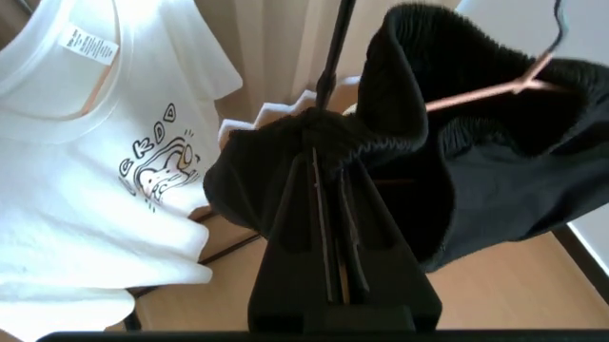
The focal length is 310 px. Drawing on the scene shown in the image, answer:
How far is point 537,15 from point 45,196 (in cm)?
147.5

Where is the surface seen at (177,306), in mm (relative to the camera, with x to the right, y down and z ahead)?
(-468, 520, 1158)

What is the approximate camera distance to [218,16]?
79.0 cm

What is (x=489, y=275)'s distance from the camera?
1.29 m

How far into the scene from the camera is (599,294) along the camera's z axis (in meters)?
1.28

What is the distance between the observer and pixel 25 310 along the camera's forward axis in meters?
0.34

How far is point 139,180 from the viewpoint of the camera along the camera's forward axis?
503mm

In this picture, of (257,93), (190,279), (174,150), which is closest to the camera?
(174,150)

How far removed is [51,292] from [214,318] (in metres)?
0.89

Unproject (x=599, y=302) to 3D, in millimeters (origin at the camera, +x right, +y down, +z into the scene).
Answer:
(1239, 558, 1274)

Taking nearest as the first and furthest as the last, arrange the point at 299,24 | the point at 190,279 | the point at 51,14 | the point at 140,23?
1. the point at 51,14
2. the point at 140,23
3. the point at 190,279
4. the point at 299,24

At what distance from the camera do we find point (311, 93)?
1.42m

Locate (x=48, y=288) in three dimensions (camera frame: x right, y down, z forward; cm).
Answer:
(-29.3, 13.9, 35.4)

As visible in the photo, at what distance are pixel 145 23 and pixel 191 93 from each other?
0.19 meters

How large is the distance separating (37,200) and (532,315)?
64.04 inches

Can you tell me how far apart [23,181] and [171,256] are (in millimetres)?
410

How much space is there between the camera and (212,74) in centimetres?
59.5

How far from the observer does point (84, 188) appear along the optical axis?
1.218 feet

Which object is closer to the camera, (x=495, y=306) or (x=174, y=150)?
(x=174, y=150)

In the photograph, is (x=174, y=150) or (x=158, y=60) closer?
(x=158, y=60)

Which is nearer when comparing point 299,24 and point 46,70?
point 46,70

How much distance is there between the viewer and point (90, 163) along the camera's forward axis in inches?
14.50

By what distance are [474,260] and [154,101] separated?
1.38 metres
